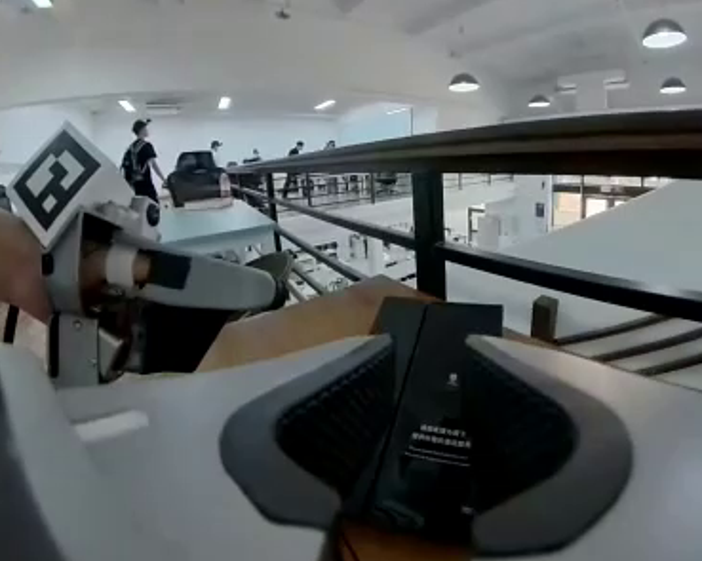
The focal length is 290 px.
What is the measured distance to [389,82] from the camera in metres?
4.38

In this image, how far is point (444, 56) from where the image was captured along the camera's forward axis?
435.1cm

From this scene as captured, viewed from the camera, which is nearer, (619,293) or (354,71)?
(619,293)

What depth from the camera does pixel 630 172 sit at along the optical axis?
0.709ft

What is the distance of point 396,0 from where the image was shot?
3.21m

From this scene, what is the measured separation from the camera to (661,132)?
16.1 cm

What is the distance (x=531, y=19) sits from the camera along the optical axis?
2859 mm

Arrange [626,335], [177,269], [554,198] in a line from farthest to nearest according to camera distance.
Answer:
[554,198], [626,335], [177,269]

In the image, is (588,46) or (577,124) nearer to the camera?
(577,124)

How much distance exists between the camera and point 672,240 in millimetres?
918

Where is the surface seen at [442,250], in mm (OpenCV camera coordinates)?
(185, -58, 570)

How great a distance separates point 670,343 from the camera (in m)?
1.06

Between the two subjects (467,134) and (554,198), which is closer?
(467,134)

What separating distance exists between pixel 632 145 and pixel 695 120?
0.254ft

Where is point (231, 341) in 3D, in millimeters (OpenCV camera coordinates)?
(-190, 100, 477)

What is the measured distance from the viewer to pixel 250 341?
477 mm

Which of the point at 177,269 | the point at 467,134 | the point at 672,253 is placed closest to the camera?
the point at 177,269

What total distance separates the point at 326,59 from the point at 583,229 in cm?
466.4

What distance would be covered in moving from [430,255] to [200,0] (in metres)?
5.33

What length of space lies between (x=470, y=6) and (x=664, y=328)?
16.673 ft

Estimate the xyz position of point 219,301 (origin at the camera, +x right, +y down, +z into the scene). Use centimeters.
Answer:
(-7.2, 1.3, 16.3)

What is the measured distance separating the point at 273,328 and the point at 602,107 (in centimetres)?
685.4

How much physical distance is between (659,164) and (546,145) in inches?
5.77
